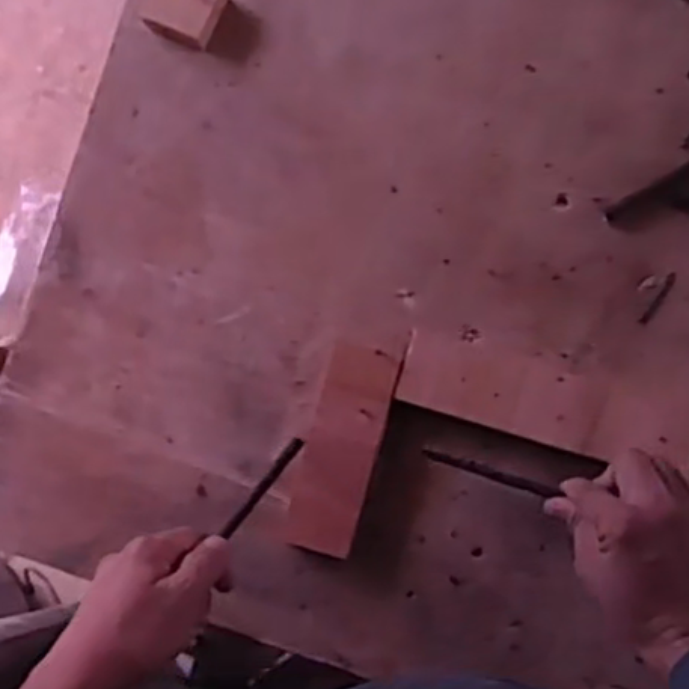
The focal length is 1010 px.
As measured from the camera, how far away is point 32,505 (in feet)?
2.372

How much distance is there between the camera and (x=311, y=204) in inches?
28.60

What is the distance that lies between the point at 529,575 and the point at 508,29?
0.376 meters

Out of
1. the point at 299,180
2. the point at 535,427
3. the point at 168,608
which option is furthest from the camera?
the point at 299,180

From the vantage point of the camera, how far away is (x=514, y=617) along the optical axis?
662 mm

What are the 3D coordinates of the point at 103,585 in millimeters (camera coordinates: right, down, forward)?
(-133, 133, 544)

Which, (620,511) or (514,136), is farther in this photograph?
(514,136)

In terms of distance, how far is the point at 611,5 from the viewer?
0.703 meters

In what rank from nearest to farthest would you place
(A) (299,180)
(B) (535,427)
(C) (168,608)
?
(C) (168,608) → (B) (535,427) → (A) (299,180)

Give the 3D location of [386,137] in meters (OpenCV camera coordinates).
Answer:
(0.030, -0.144, 0.724)

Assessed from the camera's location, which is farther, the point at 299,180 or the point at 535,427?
the point at 299,180

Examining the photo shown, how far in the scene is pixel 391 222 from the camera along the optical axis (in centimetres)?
71.8

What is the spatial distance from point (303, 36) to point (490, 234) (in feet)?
0.646

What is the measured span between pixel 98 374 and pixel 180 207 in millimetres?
134

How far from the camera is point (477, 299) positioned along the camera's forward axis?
2.299 feet

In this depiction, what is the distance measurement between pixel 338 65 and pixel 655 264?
0.862 feet

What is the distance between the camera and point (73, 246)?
74.4 cm

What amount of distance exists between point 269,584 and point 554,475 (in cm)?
20.9

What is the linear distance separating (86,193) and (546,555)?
0.418m

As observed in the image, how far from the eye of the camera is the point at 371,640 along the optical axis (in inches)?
26.55

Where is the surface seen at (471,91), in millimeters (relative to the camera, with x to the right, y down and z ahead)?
(88, -174, 717)

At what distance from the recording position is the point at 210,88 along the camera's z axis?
746mm

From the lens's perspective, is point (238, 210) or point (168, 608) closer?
point (168, 608)
